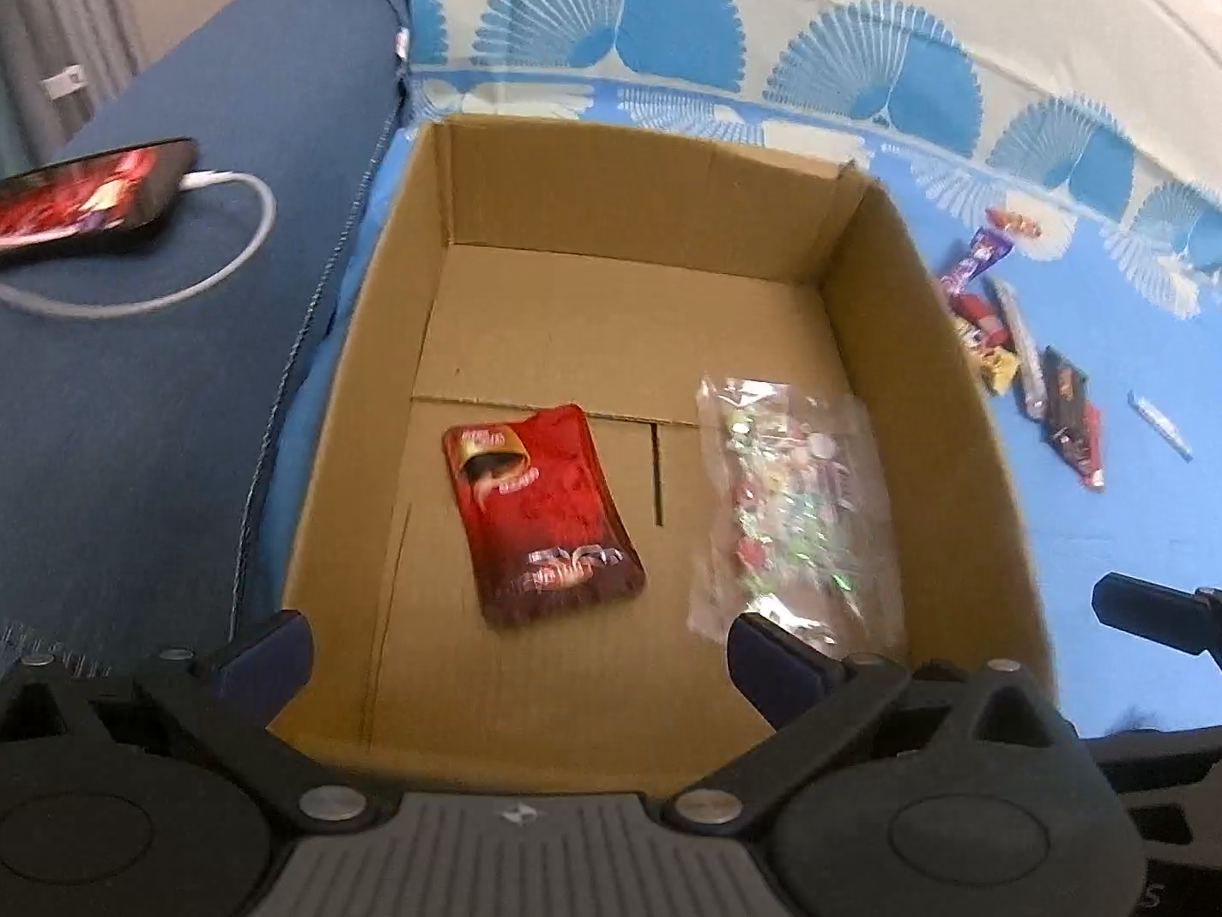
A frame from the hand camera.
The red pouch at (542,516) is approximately 3.0 in in width.
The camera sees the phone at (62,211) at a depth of 9.2 in.
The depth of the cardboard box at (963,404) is 10.0 in.
